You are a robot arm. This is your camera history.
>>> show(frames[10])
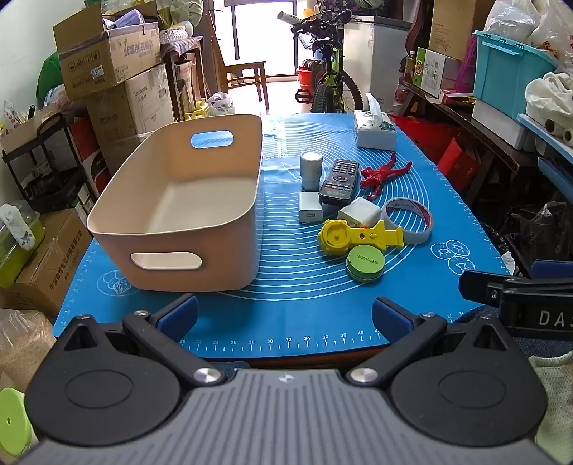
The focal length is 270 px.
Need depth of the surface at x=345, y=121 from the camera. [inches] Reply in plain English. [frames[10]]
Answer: Roughly 27.8 in from the viewpoint.
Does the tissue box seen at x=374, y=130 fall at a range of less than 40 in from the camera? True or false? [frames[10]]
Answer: True.
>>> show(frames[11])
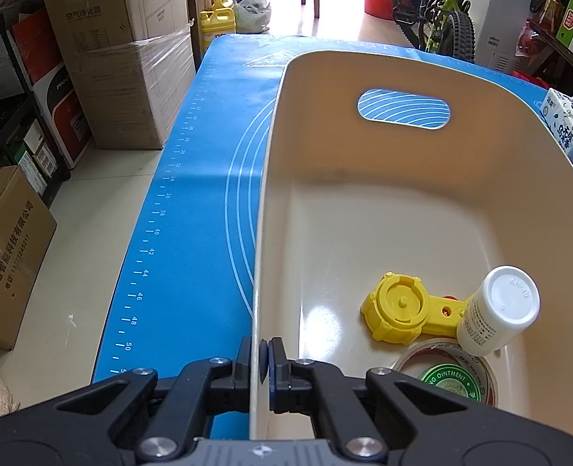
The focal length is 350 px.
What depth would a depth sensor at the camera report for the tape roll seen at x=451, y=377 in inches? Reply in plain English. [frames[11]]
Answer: Estimated at 7.6 in.
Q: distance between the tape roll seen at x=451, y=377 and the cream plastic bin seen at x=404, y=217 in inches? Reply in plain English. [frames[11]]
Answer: It comes to 5.6 in.
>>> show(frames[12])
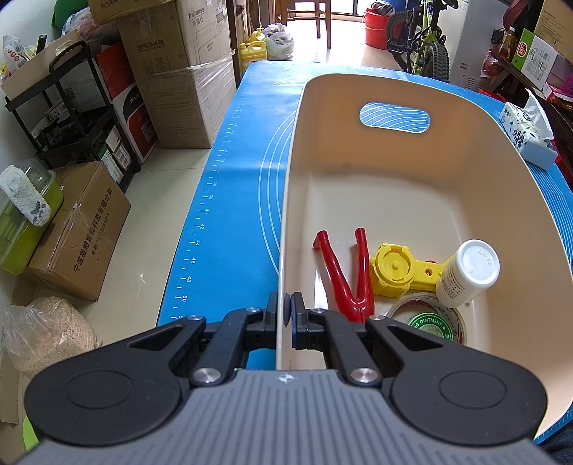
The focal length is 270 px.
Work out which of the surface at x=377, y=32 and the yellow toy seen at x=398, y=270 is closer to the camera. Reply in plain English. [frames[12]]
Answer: The yellow toy seen at x=398, y=270.
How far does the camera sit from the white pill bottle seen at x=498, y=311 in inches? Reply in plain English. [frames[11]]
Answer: Roughly 6.5 in from the viewpoint.
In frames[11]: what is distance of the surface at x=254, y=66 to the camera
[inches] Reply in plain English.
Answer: Roughly 17.4 in from the viewpoint.
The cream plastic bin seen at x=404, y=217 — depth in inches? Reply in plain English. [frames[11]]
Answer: Somewhere near 11.4 in.
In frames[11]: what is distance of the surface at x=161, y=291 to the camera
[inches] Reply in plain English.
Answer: Roughly 9.4 in from the viewpoint.
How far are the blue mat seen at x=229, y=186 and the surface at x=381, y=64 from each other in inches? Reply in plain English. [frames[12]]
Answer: Estimated: 71.1 in.
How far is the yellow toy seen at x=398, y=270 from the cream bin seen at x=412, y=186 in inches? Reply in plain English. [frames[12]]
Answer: My estimate is 5.0 in.
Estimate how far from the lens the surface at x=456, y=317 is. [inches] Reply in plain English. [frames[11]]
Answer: The depth is 8.5 in.
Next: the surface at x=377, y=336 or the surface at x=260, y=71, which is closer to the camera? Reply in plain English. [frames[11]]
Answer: Looks like the surface at x=377, y=336.
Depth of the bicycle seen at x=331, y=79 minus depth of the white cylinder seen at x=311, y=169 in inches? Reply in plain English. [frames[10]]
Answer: Approximately 25.4 in.
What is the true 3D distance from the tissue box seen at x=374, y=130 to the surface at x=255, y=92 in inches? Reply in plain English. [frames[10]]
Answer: Straight line: 93.4 in.
